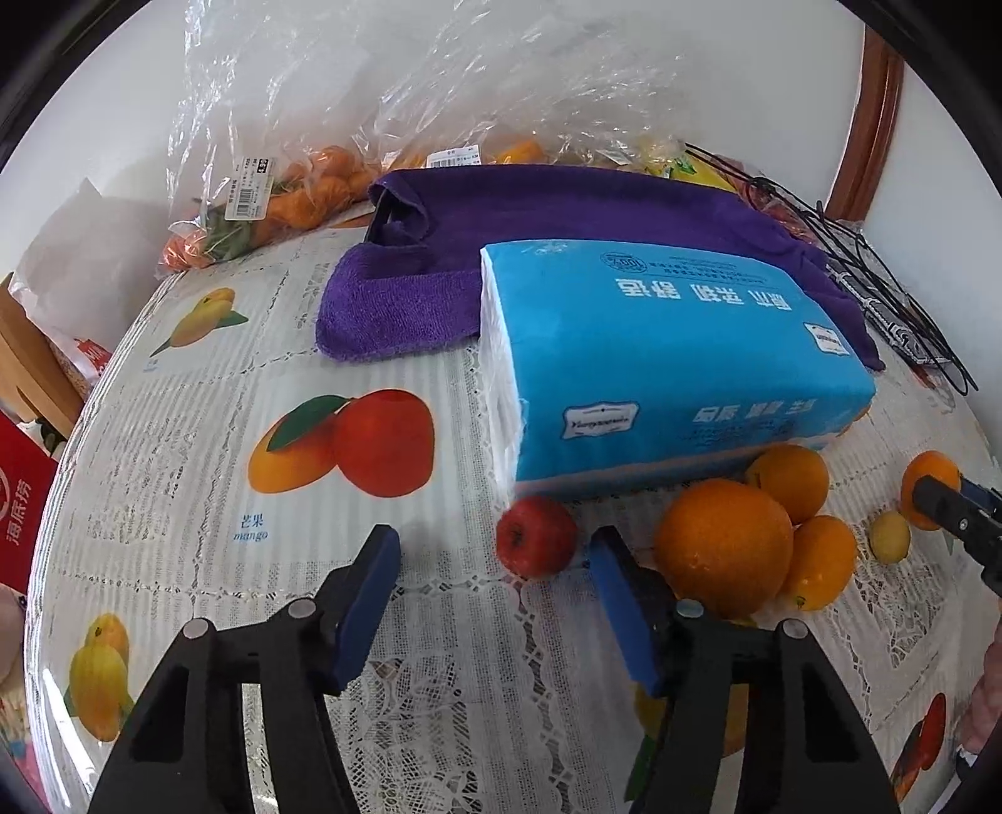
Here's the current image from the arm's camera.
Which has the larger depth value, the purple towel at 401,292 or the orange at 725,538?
purple towel
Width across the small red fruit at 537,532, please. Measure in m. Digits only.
0.024
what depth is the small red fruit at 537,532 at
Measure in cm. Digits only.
10.9
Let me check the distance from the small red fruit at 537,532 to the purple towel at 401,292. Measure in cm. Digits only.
11.1
